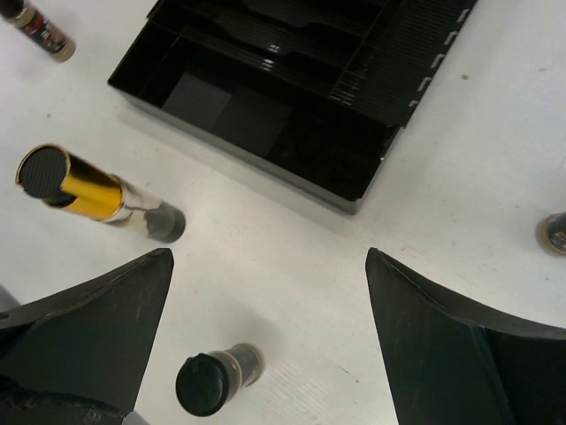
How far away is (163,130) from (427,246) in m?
0.33

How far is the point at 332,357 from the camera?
328 millimetres

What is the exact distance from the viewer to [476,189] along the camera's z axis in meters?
0.34

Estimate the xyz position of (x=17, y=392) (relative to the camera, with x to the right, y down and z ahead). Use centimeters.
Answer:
(-5.0, 3.3, 6.4)

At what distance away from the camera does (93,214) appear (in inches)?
10.66

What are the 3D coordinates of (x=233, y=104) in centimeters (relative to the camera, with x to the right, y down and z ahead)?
(-6.0, -13.6, 41.4)

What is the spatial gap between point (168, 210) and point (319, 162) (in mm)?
167

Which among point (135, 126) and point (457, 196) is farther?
point (135, 126)

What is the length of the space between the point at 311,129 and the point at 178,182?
167 millimetres

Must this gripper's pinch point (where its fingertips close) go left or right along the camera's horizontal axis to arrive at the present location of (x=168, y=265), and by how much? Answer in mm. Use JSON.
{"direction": "left", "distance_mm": 42}

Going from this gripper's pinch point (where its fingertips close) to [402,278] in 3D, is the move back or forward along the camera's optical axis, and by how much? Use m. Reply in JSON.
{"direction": "back", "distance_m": 0.042}

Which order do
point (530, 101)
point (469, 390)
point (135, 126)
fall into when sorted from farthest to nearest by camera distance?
point (135, 126) > point (530, 101) > point (469, 390)

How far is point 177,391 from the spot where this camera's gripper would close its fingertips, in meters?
0.16

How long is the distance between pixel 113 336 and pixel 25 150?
1.633ft

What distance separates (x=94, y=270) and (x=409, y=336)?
39.9 centimetres

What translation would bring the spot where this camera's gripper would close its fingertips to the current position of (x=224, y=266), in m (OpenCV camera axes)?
(-0.057, 0.036, 0.222)

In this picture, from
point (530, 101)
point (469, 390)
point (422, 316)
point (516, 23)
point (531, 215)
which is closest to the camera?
point (469, 390)

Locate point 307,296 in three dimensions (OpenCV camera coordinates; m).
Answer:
(0.024, 0.078, 0.346)

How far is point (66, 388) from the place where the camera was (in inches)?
3.04

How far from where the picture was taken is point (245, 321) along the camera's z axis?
1.158ft

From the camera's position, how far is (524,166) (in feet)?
1.09

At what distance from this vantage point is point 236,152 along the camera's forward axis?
37.6cm

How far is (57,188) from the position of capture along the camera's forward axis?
23.0 cm

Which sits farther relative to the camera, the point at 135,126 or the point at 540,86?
the point at 135,126

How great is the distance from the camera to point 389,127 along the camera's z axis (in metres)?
0.32

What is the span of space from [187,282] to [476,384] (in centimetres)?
34.3

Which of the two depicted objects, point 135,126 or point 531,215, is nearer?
point 531,215
